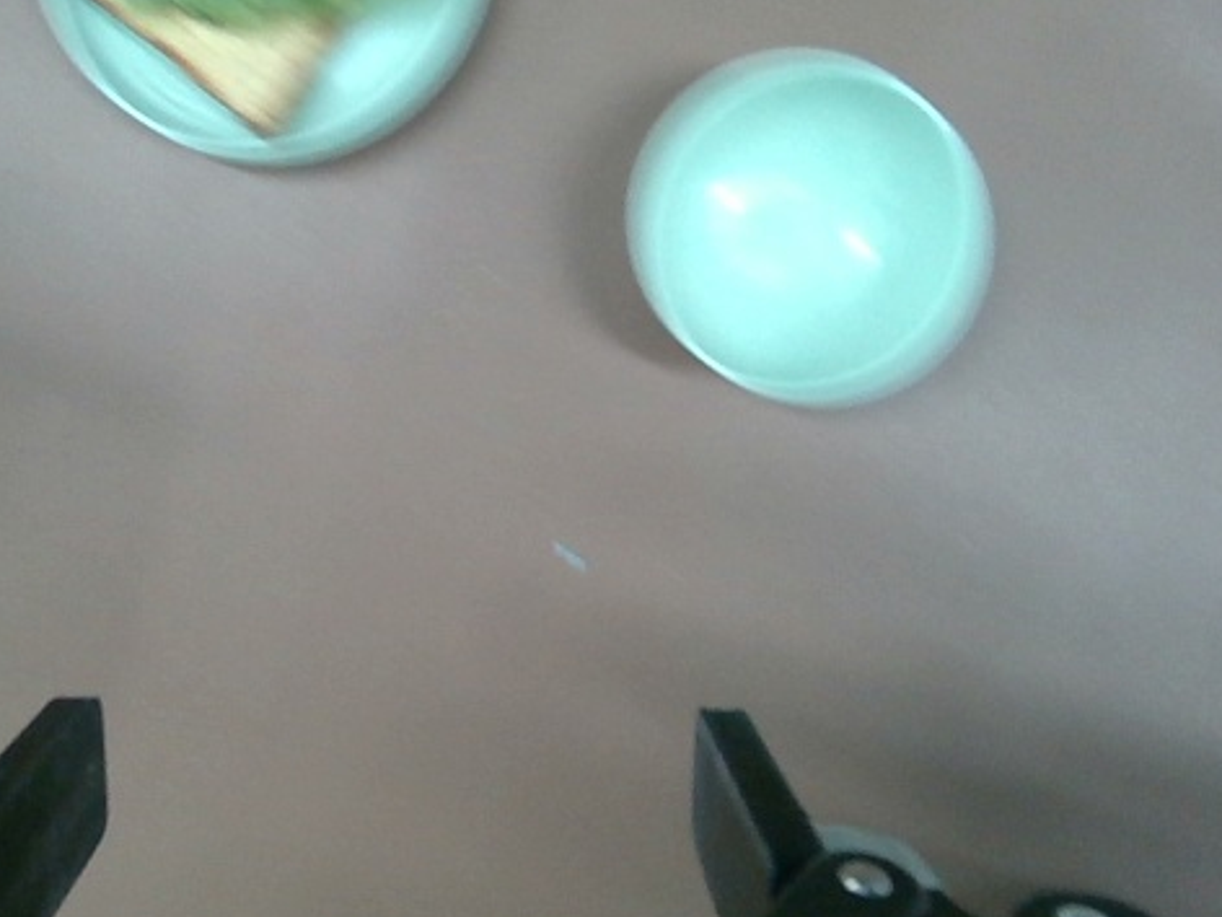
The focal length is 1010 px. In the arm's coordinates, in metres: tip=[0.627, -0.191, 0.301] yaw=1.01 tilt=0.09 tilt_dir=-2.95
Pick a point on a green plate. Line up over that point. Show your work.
Green plate: pixel (402, 47)
Where the gripper would land: (481, 497)
Gap right in the picture: about -0.032 m
Gap up in the picture: about 0.205 m
Picture right, in the arm's axes = (cos(yaw), sin(yaw)) = (cos(1.01), sin(1.01)) = (0.532, 0.847)
Picture up, in the arm's axes = (-sin(yaw), cos(yaw)) = (-0.847, 0.532)
Move = gap right * picture right + gap up * picture up = -0.032 * (0.532, 0.847) + 0.205 * (-0.847, 0.532) = (-0.191, 0.082) m
New position = tip + move = (0.627, -0.191) + (-0.191, 0.082) = (0.436, -0.109) m
Length of the move = sqrt((-0.191)^2 + 0.082^2) = 0.208 m
Lined up already (within 0.02 m)? 0.208 >= 0.02, so no
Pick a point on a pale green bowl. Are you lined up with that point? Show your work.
Pale green bowl: pixel (814, 224)
Where the gripper would land: (481, 497)
Gap right in the picture: about 0.149 m
Gap up in the picture: about 0.122 m
Picture right, in the arm's axes = (cos(yaw), sin(yaw)) = (cos(1.01), sin(1.01)) = (0.532, 0.847)
Picture up, in the arm's axes = (-sin(yaw), cos(yaw)) = (-0.847, 0.532)
Move = gap right * picture right + gap up * picture up = 0.149 * (0.532, 0.847) + 0.122 * (-0.847, 0.532) = (-0.024, 0.191) m
New position = tip + move = (0.627, -0.191) + (-0.024, 0.191) = (0.603, 0.000) m
Length of the move = sqrt((-0.024)^2 + 0.191^2) = 0.193 m
Lined up (within 0.02 m)? 0.193 >= 0.02, so no
